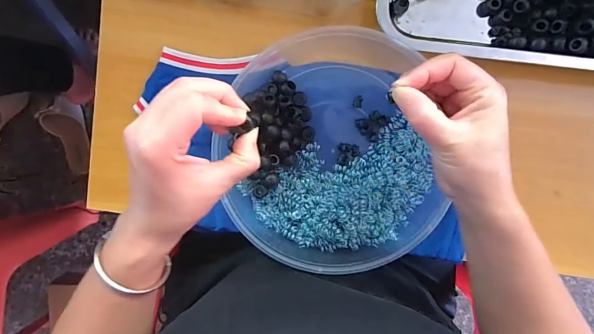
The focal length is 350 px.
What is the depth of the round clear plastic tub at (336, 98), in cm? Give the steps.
Endpoints: (336, 26), (336, 275)
True size ≈ 24.5 cm
Size in the image = 275 − 26 = 249 px
Depth = focal length × true size / size in the image = 350 × 24.5 / 249 = 34.4 cm
